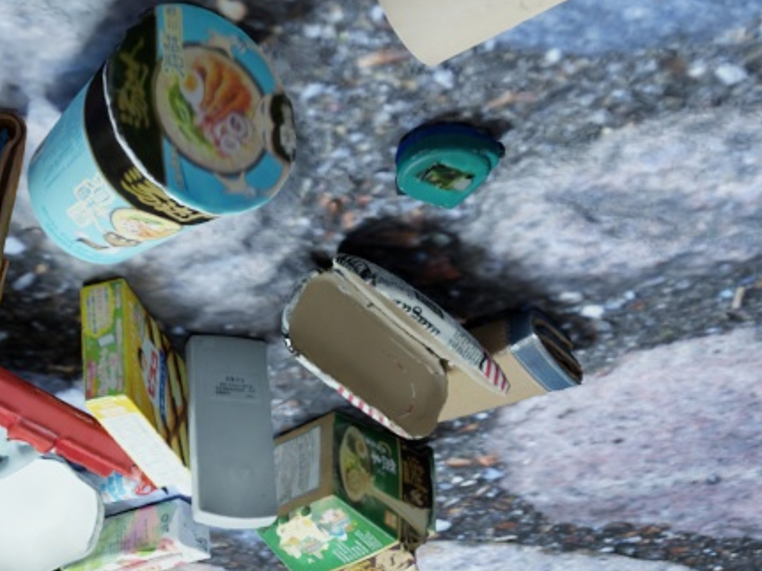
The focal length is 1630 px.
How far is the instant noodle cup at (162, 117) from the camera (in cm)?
83.6
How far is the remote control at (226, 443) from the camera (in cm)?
108.5
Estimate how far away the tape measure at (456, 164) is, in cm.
92.1
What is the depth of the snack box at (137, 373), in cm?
107.4
